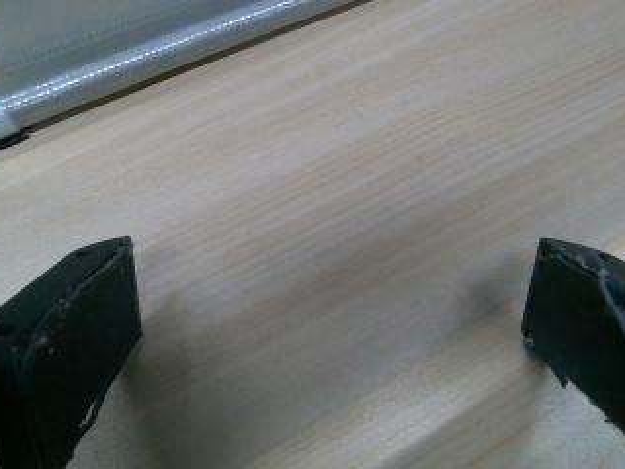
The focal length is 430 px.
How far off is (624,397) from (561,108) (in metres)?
0.10

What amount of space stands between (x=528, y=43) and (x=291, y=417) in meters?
0.14

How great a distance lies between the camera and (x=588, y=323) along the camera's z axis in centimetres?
7.2

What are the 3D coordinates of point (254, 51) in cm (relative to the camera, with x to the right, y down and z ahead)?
(-1.9, -6.1, 13.9)

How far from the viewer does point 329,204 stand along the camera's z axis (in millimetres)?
115

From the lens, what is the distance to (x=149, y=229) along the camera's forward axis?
0.11 metres

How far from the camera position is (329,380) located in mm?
95

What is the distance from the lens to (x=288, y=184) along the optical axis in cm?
11.7

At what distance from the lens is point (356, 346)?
9.8cm

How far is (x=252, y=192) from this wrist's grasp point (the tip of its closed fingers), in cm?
2.8

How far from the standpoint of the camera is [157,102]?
0.13 metres

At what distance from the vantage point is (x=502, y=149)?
0.12m

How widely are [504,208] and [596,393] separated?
2.17 inches

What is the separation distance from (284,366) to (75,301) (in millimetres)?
47

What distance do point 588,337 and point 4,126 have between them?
0.15 metres

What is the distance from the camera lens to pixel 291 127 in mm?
126

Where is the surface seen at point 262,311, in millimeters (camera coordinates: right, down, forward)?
(-12, 18, 101)

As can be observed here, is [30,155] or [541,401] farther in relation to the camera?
[30,155]

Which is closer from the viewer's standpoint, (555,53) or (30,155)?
(30,155)

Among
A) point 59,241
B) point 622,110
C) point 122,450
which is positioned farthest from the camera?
point 622,110

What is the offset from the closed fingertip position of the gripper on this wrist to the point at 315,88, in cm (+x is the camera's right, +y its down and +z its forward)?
(-0.4, -5.3, 1.9)

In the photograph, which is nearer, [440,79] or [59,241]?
[59,241]

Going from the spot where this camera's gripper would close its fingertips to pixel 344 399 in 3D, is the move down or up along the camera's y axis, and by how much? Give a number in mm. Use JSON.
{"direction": "down", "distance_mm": 29}

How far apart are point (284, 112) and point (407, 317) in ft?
0.23

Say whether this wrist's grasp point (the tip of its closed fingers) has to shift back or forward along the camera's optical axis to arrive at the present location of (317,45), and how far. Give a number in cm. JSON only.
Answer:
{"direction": "forward", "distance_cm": 2.8}

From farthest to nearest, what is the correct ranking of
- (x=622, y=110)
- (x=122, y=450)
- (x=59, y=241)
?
(x=622, y=110), (x=59, y=241), (x=122, y=450)

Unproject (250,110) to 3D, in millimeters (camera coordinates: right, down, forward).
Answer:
(-19, -38, 128)
